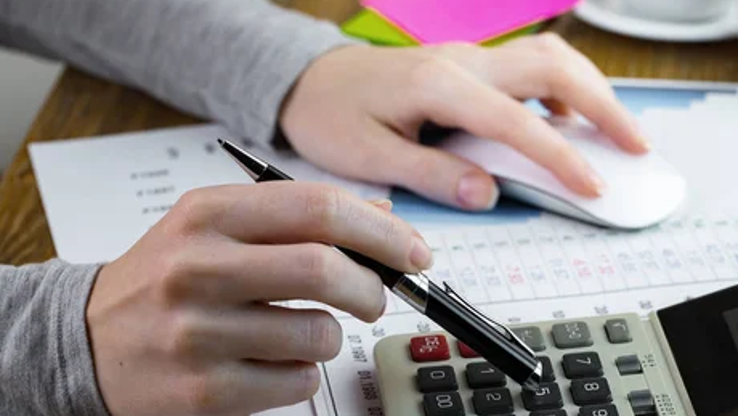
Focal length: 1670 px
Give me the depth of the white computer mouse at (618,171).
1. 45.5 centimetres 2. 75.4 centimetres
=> 2.
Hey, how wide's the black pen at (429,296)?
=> 1.2 centimetres
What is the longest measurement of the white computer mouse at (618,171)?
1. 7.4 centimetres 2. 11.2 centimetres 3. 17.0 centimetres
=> 2.
